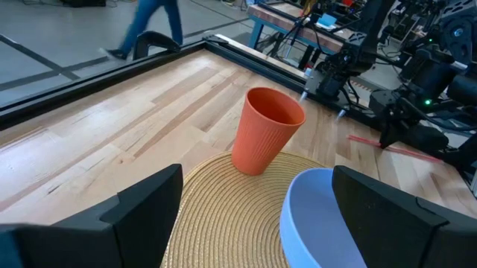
What's the camera depth reading for the pale blue bowl seen at x=318, y=245? No need to be exact.
30 centimetres
What does the red ribbed cup measure across? No need to be exact.
7 centimetres
Tell me the distance from the viewpoint to the red ribbed cup. No need to be exact.
35 centimetres
Roughly how long would you say the red ribbed cup is? No need to be exact.
12 centimetres
